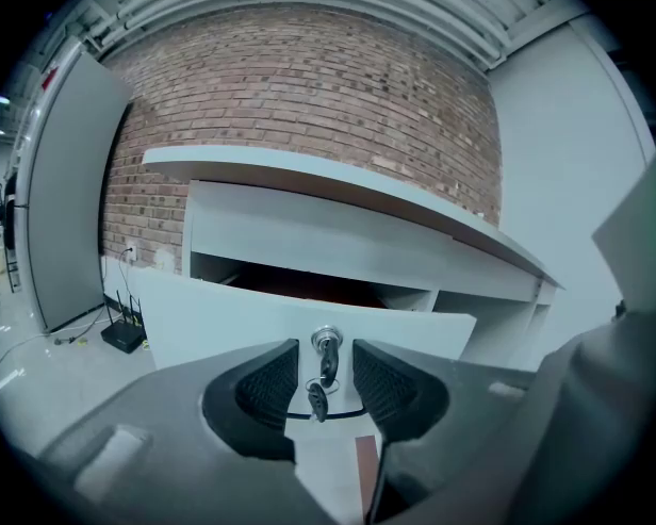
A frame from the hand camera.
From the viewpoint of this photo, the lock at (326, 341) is 10.2 centimeters away.
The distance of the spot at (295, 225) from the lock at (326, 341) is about 11.0 centimeters.
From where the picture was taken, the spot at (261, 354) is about 7.5 centimeters away.
